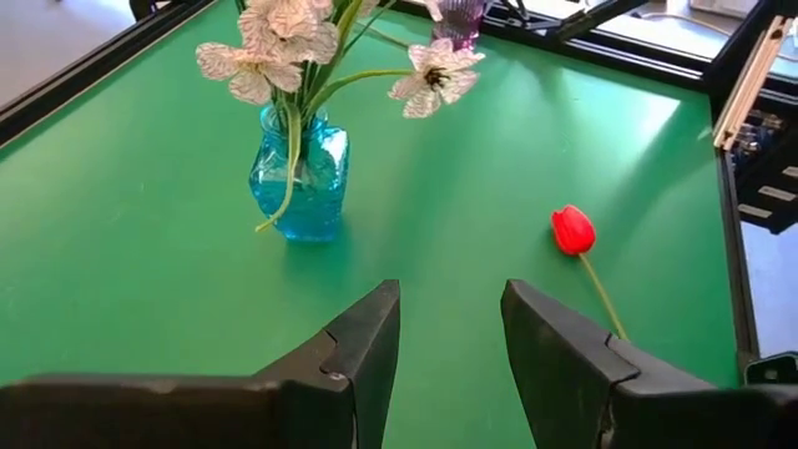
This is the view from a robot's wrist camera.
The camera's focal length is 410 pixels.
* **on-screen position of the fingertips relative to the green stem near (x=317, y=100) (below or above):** below
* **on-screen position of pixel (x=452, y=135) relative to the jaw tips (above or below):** above
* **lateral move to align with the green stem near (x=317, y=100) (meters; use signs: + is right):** -0.07
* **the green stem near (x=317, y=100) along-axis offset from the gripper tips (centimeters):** 19
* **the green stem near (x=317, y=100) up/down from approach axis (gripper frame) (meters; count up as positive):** 0.04
